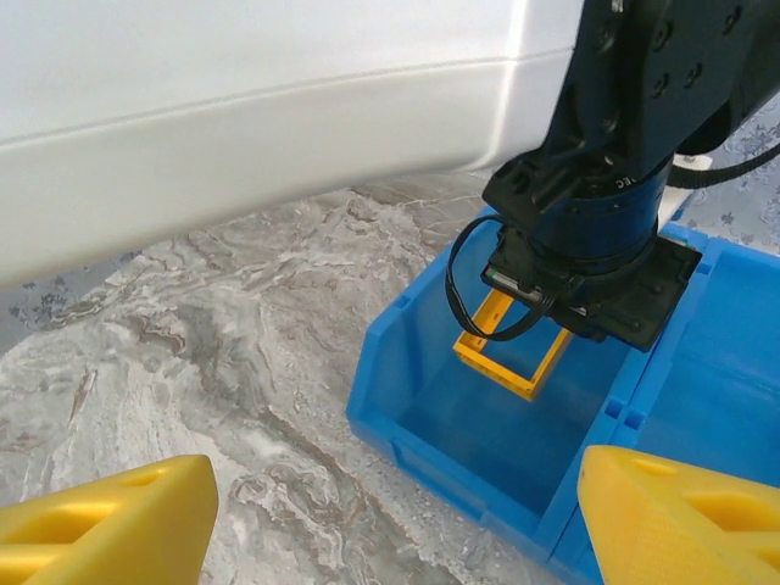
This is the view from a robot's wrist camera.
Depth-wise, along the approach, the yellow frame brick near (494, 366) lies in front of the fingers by 24 cm.
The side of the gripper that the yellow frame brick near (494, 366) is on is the right.
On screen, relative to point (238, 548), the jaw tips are higher.
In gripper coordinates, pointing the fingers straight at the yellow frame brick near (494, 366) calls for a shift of 8 cm right and 13 cm down.
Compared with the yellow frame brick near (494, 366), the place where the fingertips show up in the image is lower.
